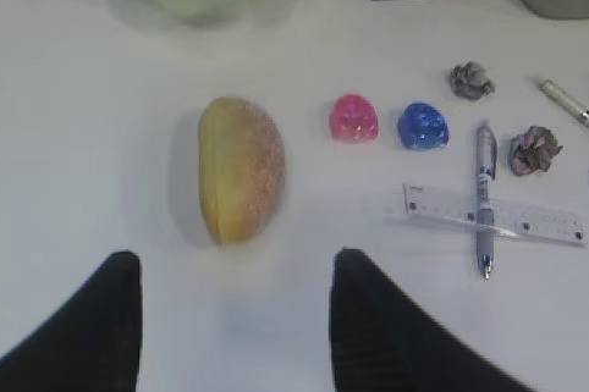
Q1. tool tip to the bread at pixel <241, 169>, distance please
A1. I'd put it at 280 mm.

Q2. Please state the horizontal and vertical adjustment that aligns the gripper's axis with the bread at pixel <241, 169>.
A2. You'd move 6 mm right and 92 mm down.

